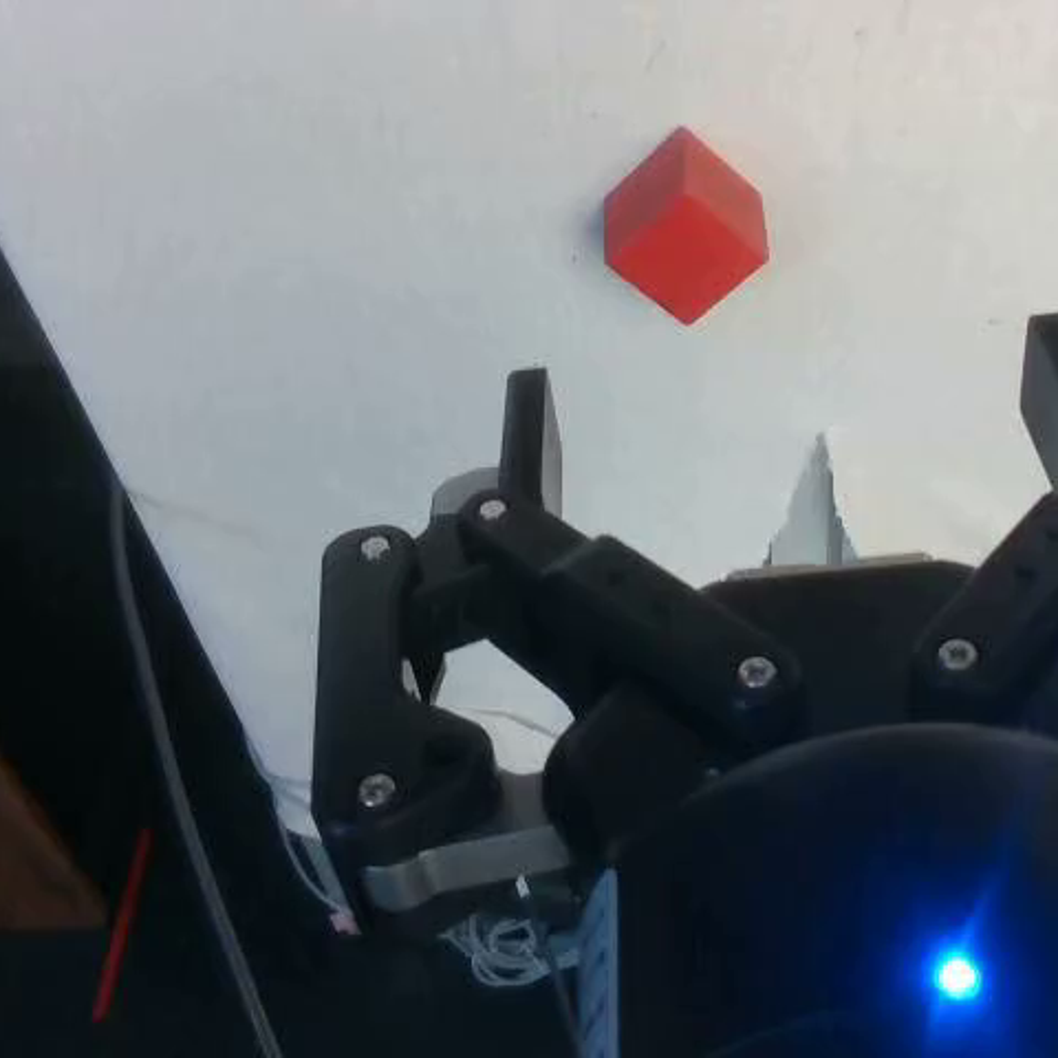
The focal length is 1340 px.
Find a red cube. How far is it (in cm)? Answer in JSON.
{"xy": [688, 236], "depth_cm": 54.4}
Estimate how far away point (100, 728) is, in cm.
132.1
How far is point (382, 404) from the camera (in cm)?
68.2
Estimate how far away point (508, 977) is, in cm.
104.9
